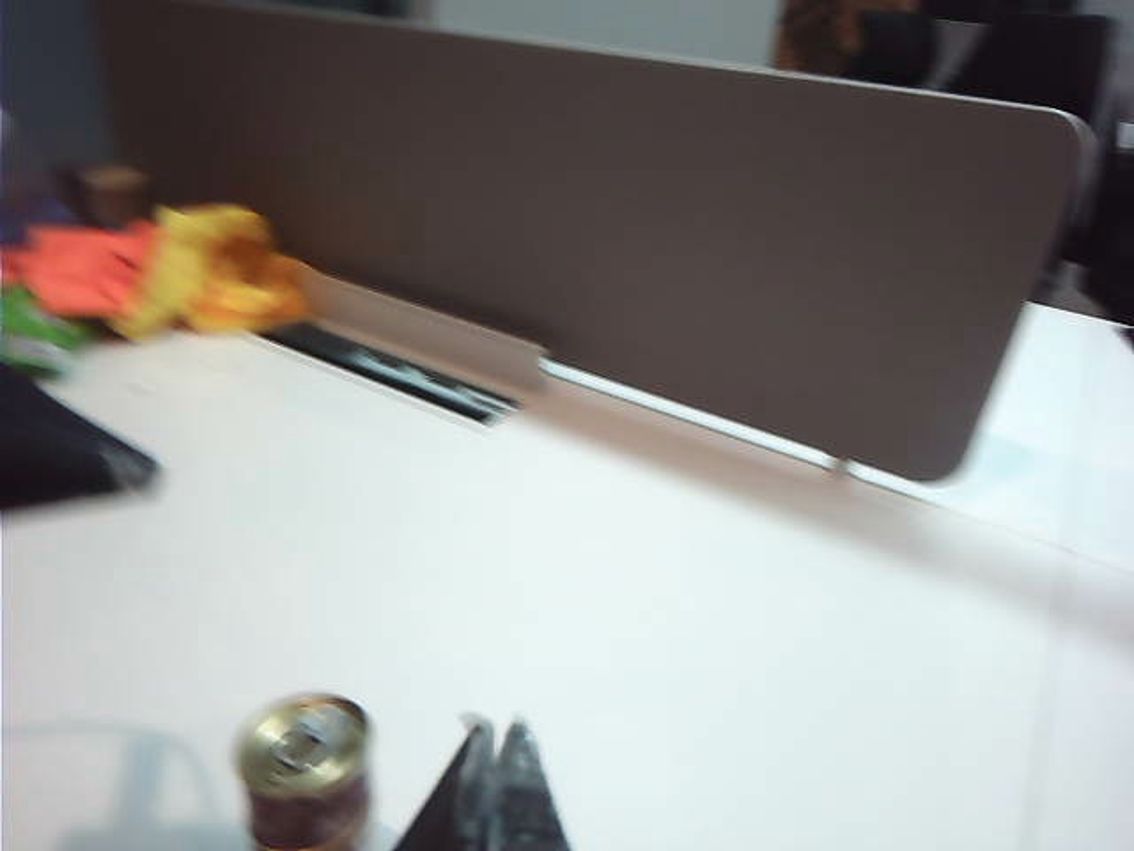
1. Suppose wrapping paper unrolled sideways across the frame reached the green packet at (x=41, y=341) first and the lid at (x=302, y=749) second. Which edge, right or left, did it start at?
Left.
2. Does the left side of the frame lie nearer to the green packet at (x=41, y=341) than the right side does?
Yes.
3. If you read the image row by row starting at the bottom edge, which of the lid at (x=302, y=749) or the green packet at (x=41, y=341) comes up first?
The lid.
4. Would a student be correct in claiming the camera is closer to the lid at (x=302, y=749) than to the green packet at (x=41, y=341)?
Yes.
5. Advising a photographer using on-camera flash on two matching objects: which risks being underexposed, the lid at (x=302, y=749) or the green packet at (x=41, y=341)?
The green packet.
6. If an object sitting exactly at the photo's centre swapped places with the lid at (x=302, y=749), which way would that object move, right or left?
Left.
